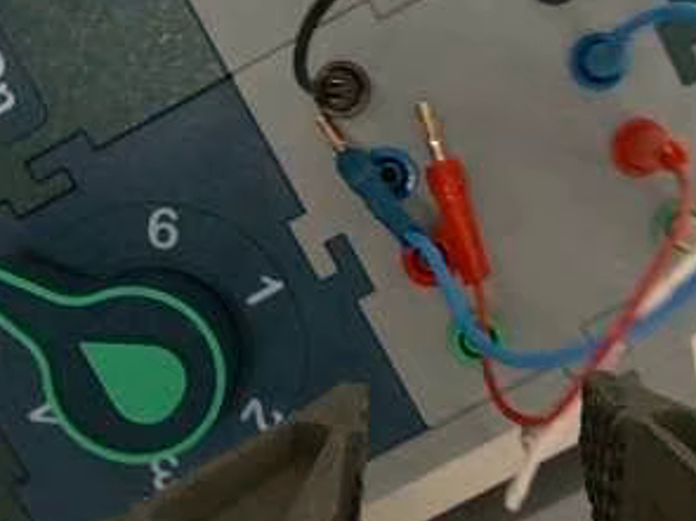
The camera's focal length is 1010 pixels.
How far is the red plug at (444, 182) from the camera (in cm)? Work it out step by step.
Actual span: about 4.4 cm
Edge pixels: (423, 101), (472, 284)
Span in the image = sqrt((472 - 423)^2 + (284 - 101)^2) = 189 px
Depth = focal length * actual span / span in the image = 1010 * 4.4 / 189 = 23.5 cm
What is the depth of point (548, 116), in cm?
23.8
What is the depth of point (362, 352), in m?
0.246
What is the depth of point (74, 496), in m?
0.250
